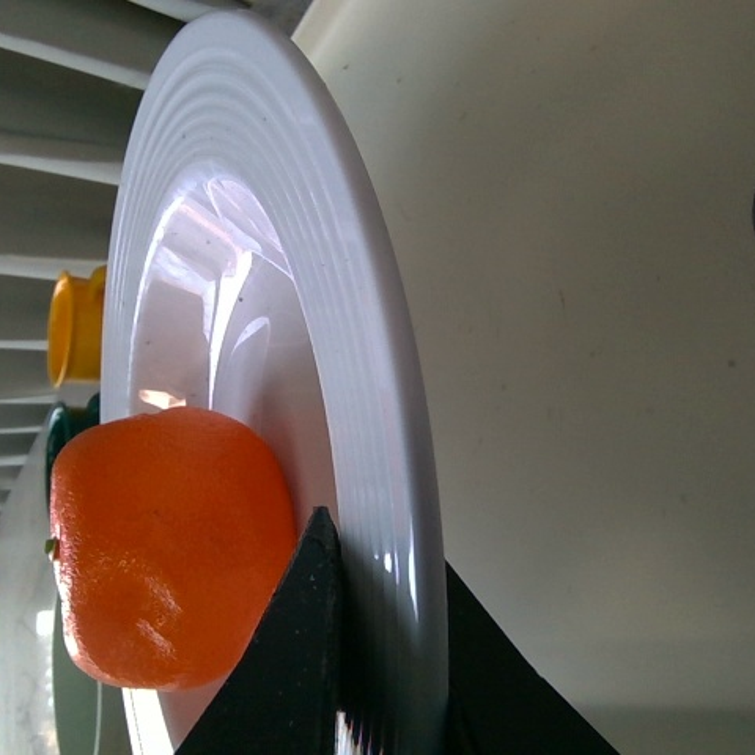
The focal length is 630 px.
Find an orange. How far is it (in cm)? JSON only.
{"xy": [172, 541], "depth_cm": 13.6}
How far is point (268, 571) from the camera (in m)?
0.138
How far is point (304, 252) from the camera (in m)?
0.086
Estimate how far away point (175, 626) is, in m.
0.132
